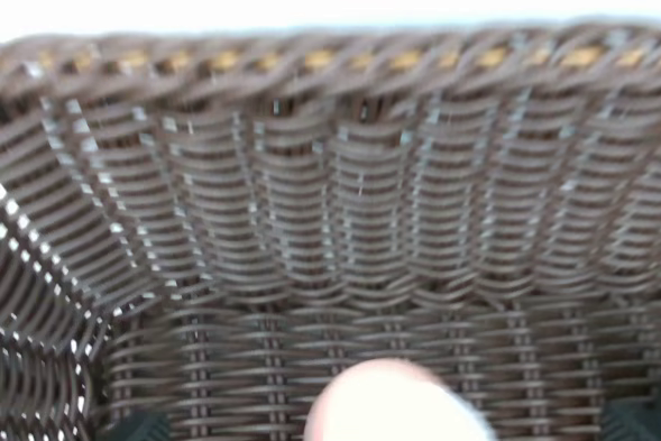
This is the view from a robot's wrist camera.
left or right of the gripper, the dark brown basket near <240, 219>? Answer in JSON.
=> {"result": "left"}
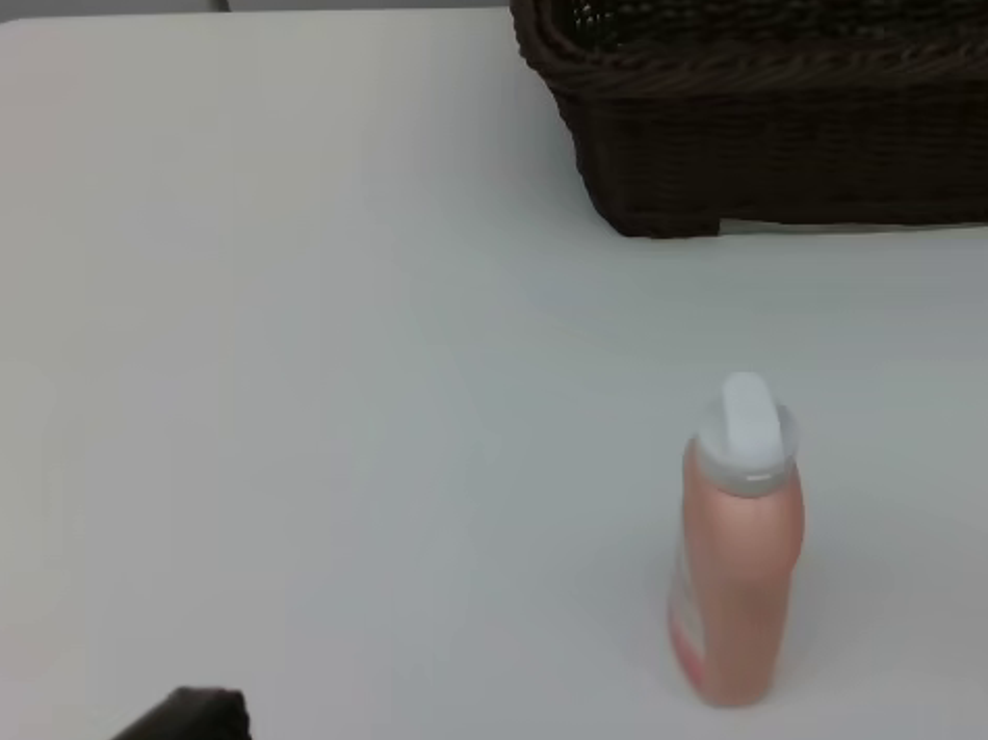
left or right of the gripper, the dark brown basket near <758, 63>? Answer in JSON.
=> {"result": "right"}
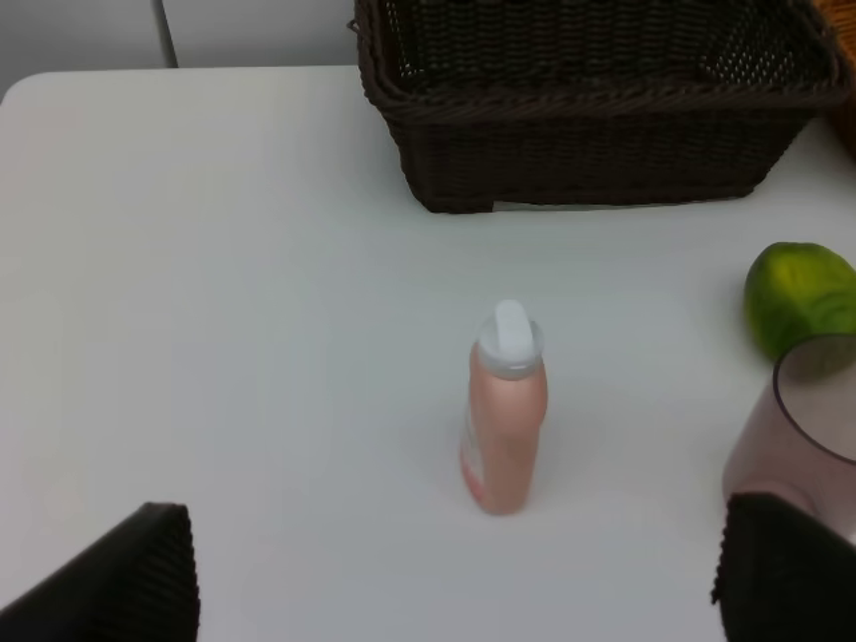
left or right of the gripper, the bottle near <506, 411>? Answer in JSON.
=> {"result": "right"}
